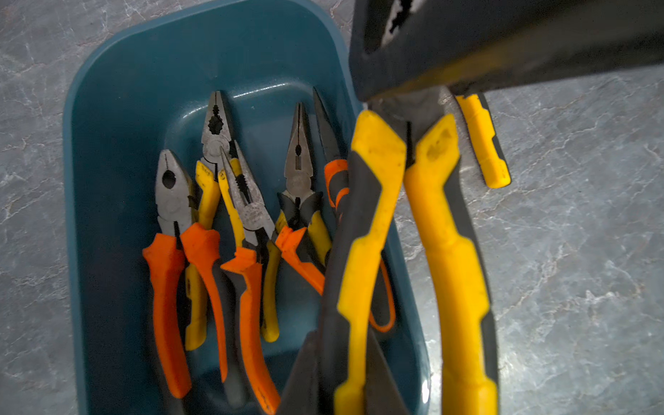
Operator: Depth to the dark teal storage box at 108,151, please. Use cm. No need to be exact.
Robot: ~16 cm
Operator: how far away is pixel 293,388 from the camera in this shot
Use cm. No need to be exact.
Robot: ~7 cm
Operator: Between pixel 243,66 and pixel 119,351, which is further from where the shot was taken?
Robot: pixel 243,66
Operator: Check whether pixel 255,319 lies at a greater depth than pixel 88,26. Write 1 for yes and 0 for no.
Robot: 0
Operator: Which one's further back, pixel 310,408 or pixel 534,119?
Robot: pixel 534,119
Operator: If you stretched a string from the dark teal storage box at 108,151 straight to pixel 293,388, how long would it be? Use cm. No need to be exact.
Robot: ~18 cm
